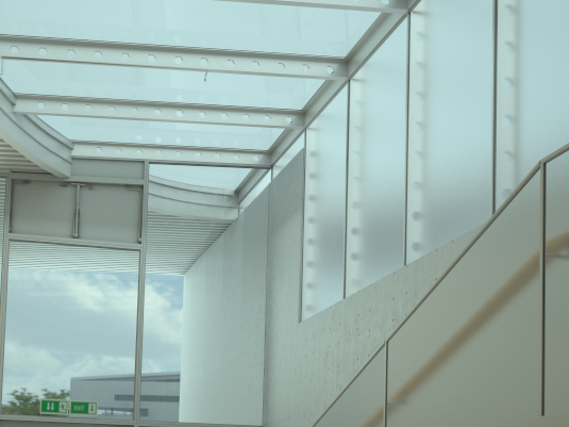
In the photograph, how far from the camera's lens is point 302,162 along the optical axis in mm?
12754

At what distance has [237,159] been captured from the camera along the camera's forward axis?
14811 millimetres

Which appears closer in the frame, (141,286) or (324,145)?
(324,145)

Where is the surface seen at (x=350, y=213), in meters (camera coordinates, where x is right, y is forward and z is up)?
(0.75, 10.70, -0.03)

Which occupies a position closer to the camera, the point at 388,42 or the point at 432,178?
the point at 432,178

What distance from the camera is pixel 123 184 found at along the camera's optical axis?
13.8 meters

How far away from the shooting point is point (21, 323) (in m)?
12.8

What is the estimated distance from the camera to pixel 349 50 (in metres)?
11.1

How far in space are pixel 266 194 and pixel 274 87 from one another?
262 centimetres

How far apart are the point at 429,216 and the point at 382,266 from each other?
3.68ft

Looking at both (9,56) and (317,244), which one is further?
(317,244)

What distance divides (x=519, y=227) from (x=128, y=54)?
296 inches

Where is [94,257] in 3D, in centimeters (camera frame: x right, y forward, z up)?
(-280, 1332, -63)

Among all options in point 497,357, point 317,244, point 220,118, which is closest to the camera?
point 497,357

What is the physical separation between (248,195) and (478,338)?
33.9ft

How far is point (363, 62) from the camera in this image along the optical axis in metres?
10.9

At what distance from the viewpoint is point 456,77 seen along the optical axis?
27.7 feet

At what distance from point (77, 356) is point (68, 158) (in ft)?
9.52

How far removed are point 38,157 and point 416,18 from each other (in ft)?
18.5

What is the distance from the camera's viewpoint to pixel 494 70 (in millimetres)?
7761

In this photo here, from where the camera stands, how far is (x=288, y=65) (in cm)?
1113

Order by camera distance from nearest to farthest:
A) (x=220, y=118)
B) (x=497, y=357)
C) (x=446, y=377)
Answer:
(x=497, y=357)
(x=446, y=377)
(x=220, y=118)

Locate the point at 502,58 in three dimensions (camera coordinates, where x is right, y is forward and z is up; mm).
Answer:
(1691, 7664, 1160)
